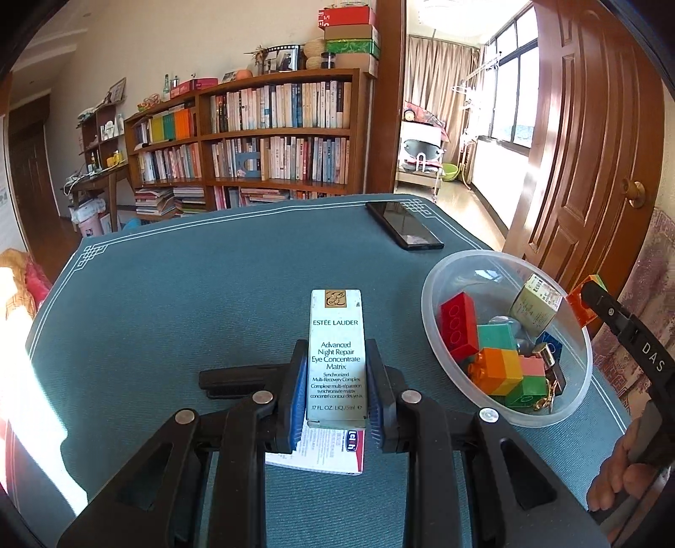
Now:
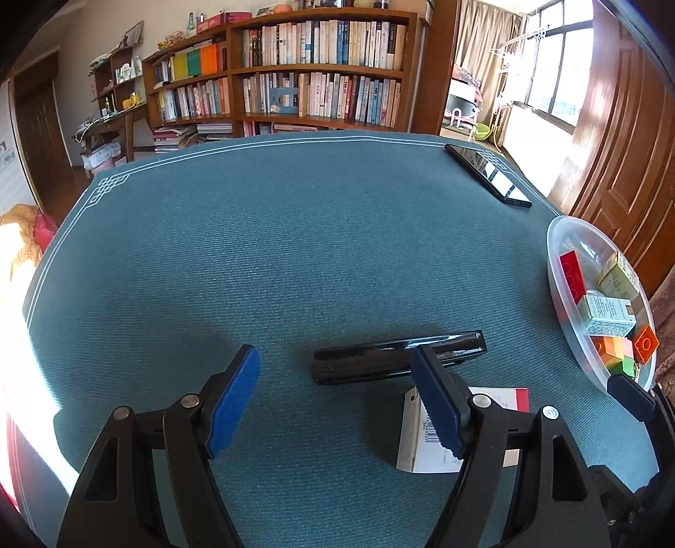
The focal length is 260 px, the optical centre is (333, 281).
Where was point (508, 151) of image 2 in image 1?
[476, 186]
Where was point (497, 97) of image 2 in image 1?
[462, 134]
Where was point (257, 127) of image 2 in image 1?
[227, 191]
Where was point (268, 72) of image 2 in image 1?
[233, 138]
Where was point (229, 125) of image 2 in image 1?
[201, 190]
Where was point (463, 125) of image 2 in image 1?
[429, 168]
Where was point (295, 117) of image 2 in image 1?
[259, 181]
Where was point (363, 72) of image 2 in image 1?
[315, 133]
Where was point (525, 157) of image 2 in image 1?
[493, 190]
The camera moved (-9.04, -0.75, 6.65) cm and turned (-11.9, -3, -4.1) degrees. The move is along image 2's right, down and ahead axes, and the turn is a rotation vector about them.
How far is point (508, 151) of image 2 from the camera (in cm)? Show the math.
In image 1: (476, 186)
Lens distortion: too large to triangulate
Estimated depth ~ 294.1 cm
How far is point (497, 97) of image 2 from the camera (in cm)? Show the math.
In image 1: (462, 134)
Lens distortion: too large to triangulate
Estimated depth ~ 277.8 cm
